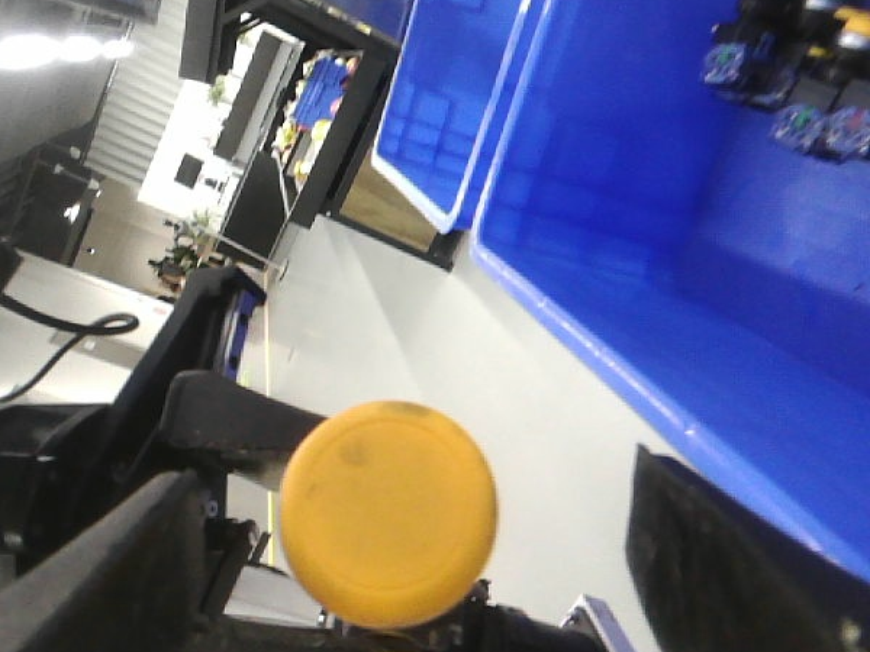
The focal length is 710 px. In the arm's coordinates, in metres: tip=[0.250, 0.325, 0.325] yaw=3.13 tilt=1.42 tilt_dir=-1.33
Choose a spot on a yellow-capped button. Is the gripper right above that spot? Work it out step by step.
Yellow-capped button: at (387, 490)
Spot straight below the gripper: (440, 524)
Gap right in the picture ≈ -0.003 m
Gap up in the picture ≈ 0.006 m
Picture right, in the arm's axes = (cos(yaw), sin(yaw)) = (cos(3.13), sin(3.13)) = (-1.000, 0.012)
Picture up, in the arm's axes = (-sin(yaw), cos(yaw)) = (-0.012, -1.000)
Move = gap right × picture right + gap up × picture up = -0.003 × (-1.000, 0.012) + 0.006 × (-0.012, -1.000) = (0.003, -0.006) m
Target = tip + move = (0.250, 0.325) + (0.003, -0.006) = (0.253, 0.319) m
Distance to move = √(0.003² + (-0.006)²) = 0.007 m
Lined up (within 0.02 m)? 0.007 < 0.02, so yes
